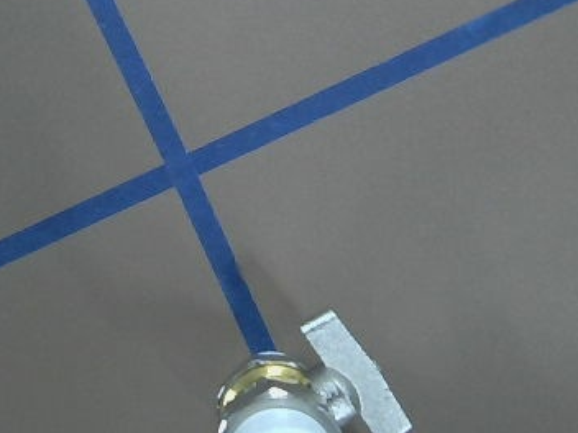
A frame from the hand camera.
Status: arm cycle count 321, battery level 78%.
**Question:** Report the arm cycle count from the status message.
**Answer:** The arm cycle count is 321 cycles.

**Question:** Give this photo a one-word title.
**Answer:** Crossing

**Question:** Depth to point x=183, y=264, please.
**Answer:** Roughly 302 millimeters from the viewpoint.

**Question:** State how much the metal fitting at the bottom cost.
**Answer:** Can't tell from the photo.

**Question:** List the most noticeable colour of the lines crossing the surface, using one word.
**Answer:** Blue

